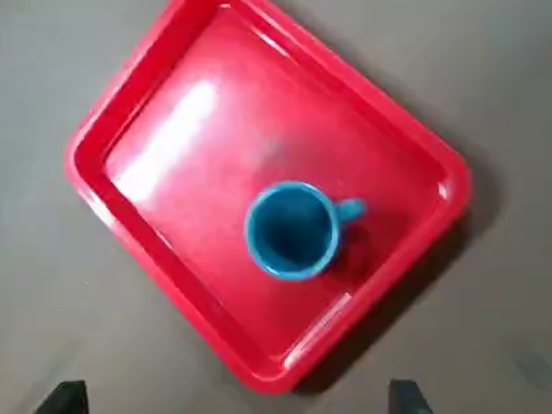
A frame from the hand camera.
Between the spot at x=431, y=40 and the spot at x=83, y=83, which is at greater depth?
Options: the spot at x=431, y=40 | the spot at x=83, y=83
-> the spot at x=83, y=83
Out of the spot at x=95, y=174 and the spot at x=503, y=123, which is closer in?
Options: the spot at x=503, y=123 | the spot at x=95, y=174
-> the spot at x=503, y=123
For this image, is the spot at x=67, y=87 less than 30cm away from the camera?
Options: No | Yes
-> No
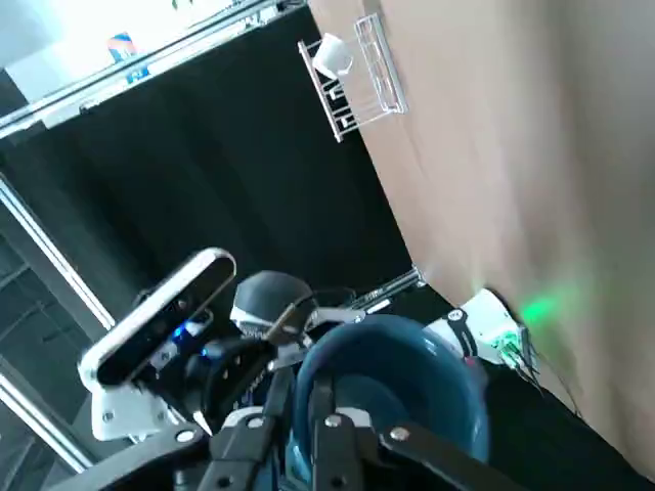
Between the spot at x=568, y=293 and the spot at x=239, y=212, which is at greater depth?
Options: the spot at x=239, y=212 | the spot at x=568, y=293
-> the spot at x=239, y=212
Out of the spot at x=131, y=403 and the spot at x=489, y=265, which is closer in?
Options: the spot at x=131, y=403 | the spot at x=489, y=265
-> the spot at x=131, y=403
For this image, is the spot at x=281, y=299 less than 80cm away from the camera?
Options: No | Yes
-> Yes
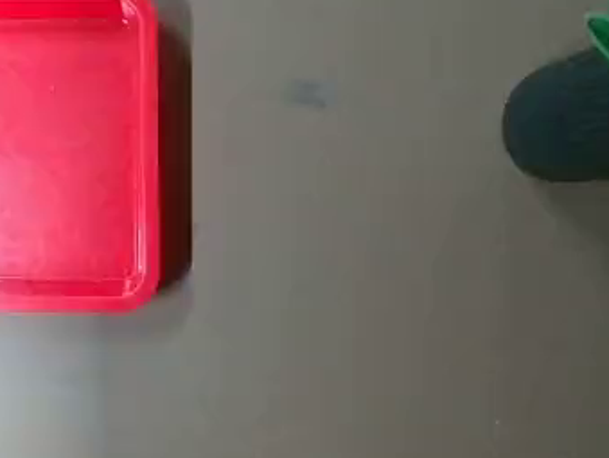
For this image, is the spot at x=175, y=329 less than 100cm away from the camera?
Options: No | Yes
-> Yes
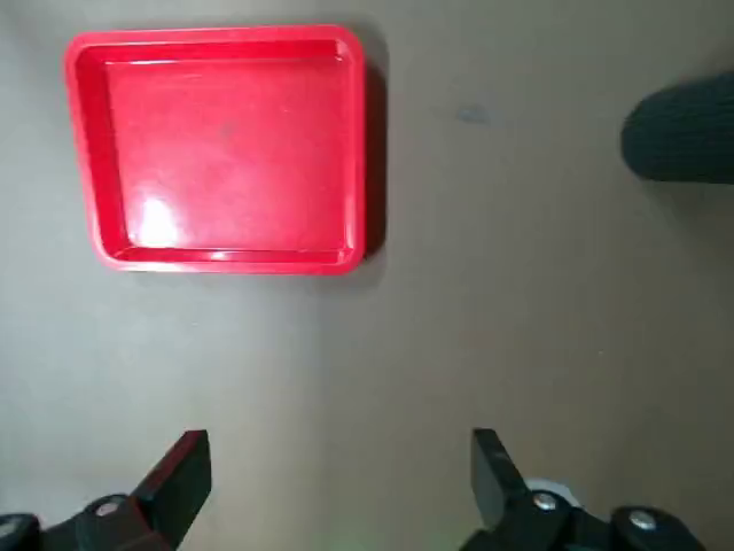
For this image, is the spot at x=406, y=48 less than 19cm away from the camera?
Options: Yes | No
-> No
